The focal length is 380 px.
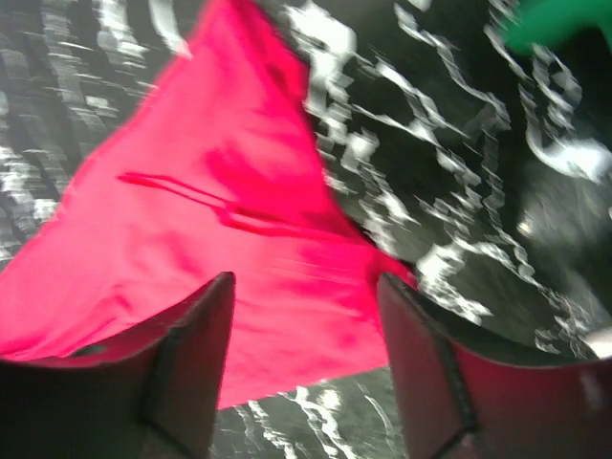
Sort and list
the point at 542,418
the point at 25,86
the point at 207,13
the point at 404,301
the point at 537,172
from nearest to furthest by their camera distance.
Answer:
the point at 542,418 → the point at 404,301 → the point at 537,172 → the point at 207,13 → the point at 25,86

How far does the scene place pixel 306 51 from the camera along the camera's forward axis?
0.674 ft

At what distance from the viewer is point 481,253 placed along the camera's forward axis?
0.192 m

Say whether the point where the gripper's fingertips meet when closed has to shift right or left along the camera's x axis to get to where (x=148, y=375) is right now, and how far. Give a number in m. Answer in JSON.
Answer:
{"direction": "left", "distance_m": 0.030}

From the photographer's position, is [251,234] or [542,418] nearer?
[542,418]

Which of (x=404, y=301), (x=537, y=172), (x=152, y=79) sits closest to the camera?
(x=404, y=301)

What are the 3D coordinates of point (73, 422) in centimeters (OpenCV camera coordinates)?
(-3.5, 2.8, 5.5)

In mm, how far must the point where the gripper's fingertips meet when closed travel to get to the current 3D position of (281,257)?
83

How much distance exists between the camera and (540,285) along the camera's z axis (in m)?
0.183

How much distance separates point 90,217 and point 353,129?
0.239 m

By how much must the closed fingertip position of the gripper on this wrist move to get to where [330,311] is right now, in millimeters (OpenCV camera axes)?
(14, 27, 73)

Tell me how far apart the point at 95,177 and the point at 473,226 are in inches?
10.83

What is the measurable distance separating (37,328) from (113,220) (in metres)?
0.216

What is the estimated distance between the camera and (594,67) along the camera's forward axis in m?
0.153

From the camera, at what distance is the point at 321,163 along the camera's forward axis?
8.57 inches

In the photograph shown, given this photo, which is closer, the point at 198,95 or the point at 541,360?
the point at 541,360

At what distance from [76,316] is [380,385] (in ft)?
1.007

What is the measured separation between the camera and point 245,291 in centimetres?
24.7

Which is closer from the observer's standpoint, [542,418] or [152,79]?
[542,418]

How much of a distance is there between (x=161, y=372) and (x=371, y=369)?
0.589 ft

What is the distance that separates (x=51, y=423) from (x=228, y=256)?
20.0cm

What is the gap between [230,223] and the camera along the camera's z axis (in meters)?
0.241

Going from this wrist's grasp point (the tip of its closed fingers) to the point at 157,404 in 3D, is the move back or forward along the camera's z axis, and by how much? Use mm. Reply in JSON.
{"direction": "back", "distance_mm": 73}

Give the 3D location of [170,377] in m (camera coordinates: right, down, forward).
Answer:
(-0.031, 0.032, 0.083)

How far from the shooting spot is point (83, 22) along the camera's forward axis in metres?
0.273

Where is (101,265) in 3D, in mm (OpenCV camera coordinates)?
(-185, 28, 330)

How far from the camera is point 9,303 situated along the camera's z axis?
1.404 feet
